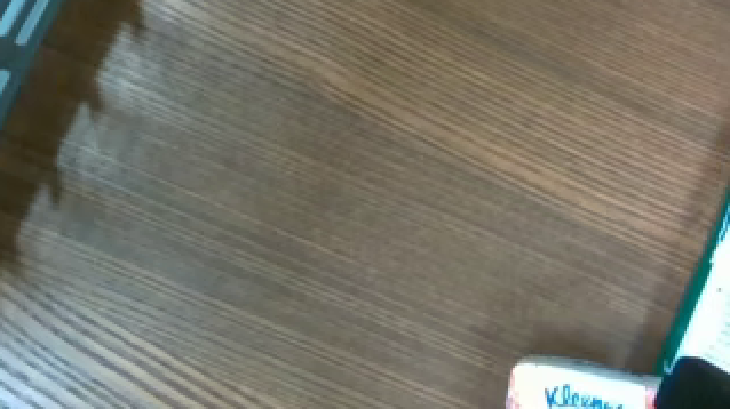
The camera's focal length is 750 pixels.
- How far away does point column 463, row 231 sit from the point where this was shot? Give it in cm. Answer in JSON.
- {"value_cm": 30.6}
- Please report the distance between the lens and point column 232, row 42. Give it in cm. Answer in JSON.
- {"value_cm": 29.7}
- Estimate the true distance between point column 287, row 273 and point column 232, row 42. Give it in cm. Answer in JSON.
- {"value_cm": 9.7}
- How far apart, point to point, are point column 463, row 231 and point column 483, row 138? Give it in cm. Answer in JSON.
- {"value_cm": 3.9}
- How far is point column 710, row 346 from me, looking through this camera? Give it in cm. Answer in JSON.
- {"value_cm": 30.3}
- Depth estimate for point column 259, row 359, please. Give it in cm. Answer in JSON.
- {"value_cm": 30.2}
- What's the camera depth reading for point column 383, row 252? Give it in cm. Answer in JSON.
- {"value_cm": 30.4}
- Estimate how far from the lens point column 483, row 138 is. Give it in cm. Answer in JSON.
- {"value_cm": 30.6}
